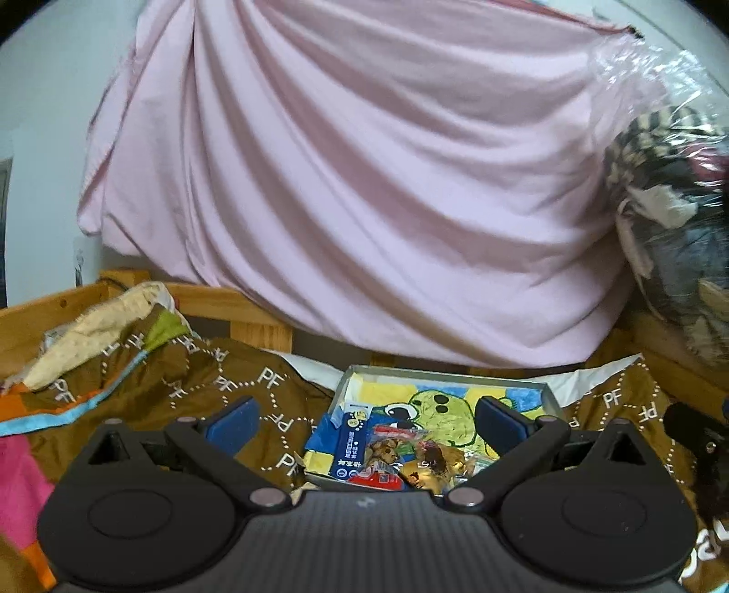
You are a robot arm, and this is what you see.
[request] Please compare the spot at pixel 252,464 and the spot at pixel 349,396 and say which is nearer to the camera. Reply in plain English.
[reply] The spot at pixel 252,464, by the look of it.
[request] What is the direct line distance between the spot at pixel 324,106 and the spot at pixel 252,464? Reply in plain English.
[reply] 556 millimeters or so.
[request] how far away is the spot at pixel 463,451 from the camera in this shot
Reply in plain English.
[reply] Roughly 426 millimeters.
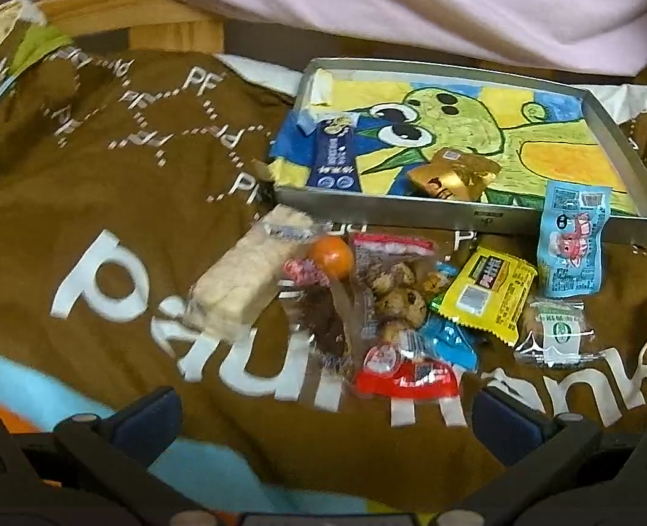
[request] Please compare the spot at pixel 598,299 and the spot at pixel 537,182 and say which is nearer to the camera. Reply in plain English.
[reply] The spot at pixel 598,299, by the look of it.
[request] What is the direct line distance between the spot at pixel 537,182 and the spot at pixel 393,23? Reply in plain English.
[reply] 252 millimeters or so.
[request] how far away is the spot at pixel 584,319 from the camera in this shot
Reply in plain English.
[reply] Roughly 271 millimeters.
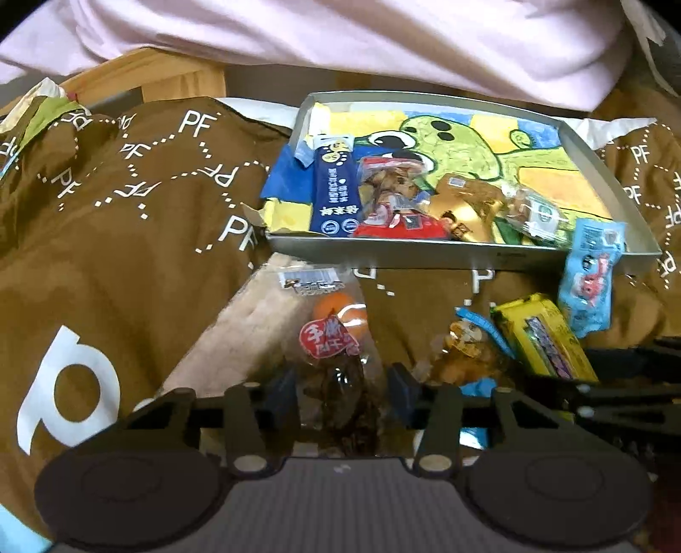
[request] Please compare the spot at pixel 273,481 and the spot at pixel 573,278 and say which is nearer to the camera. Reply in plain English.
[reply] The spot at pixel 273,481, by the look of it.
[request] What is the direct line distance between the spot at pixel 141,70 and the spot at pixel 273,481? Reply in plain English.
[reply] 464 millimeters or so.
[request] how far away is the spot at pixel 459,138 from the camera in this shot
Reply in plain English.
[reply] Roughly 316 millimeters.
